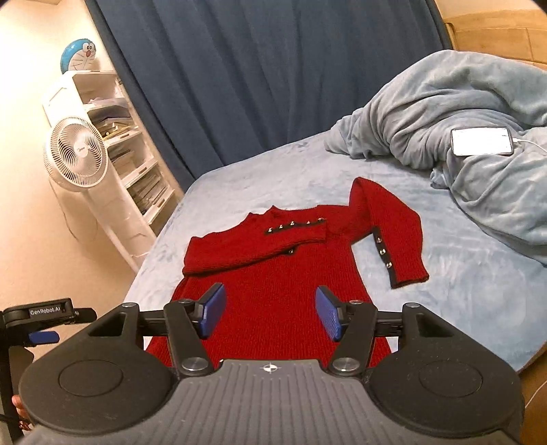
Input: nearer the camera? the spot at pixel (155, 326) or the spot at pixel (472, 308)
Use a full sentence.
Output: Between the spot at pixel (155, 326) and the spot at pixel (472, 308), the one more in the foreground is the spot at pixel (155, 326).
Input: nearer the camera? the spot at pixel (204, 358) or the spot at pixel (288, 238)
Use a full sentence.
Output: Between the spot at pixel (204, 358) and the spot at pixel (288, 238), the one more in the foreground is the spot at pixel (204, 358).
Input: nearer the camera? the spot at pixel (259, 22) or the spot at pixel (291, 205)
Use a full sentence.
Output: Between the spot at pixel (259, 22) and the spot at pixel (291, 205), the one more in the foreground is the spot at pixel (291, 205).
Input: What depth would a depth sensor at the camera report for the spot at pixel (334, 242)? Roughly is fine. Use a full sentence.
Output: The camera's distance to the spot at pixel (334, 242) comes out to 58 centimetres.
Input: Kindly provide the distance between the spot at pixel (204, 358) and the spot at pixel (472, 308). Roughly is fine. Use a full sentence.
Output: A straight line from the spot at pixel (204, 358) to the spot at pixel (472, 308) would be 44 centimetres long.
